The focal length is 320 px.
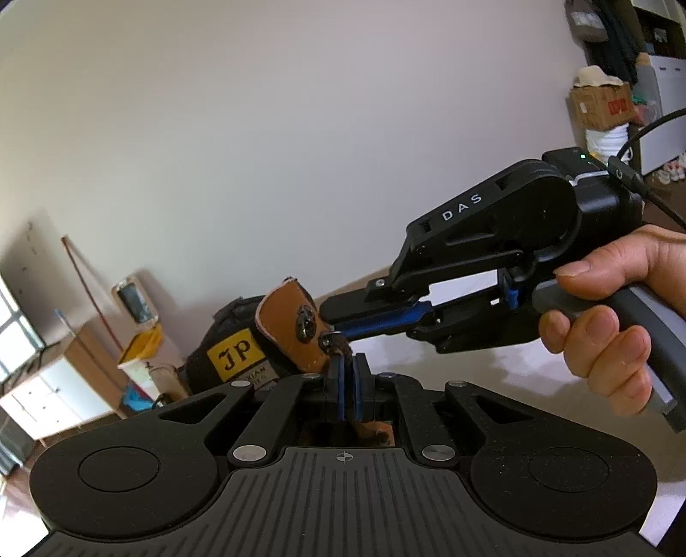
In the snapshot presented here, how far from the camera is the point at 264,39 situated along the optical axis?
1056 millimetres

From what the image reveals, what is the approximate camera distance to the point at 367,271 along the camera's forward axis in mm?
1657

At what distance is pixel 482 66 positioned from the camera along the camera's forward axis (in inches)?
48.78

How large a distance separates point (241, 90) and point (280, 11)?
1.363 ft

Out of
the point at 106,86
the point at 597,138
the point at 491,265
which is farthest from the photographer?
the point at 597,138

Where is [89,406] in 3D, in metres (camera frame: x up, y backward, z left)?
(-0.739, -1.338, 1.495)

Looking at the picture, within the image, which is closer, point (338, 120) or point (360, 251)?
point (338, 120)

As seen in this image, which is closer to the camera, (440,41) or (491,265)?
(491,265)

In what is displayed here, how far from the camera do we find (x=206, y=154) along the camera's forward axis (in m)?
1.244

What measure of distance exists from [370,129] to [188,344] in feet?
4.837

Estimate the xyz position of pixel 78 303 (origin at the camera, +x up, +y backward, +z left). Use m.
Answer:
(-0.126, -1.375, 1.522)

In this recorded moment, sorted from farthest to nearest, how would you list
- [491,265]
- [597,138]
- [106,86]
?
[597,138], [106,86], [491,265]

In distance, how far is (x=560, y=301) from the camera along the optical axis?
137 millimetres

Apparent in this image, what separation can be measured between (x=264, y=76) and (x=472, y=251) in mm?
1375

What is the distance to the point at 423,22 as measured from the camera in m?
1.104

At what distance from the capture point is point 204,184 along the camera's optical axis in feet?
4.275

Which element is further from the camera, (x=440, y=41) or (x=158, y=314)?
(x=158, y=314)

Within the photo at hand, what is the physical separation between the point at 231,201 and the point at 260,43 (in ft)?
2.429

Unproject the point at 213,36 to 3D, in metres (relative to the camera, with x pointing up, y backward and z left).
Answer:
(1.064, -0.998, 0.561)

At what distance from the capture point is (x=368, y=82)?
122.8 centimetres

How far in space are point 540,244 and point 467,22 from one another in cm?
168.4

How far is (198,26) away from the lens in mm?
956

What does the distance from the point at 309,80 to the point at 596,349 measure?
1422 millimetres
